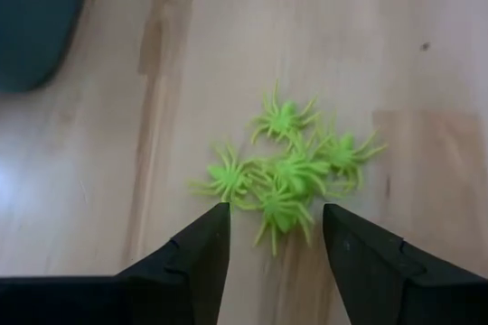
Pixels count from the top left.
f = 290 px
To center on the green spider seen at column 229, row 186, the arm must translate left.
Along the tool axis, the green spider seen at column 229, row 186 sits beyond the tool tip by 15 millimetres.
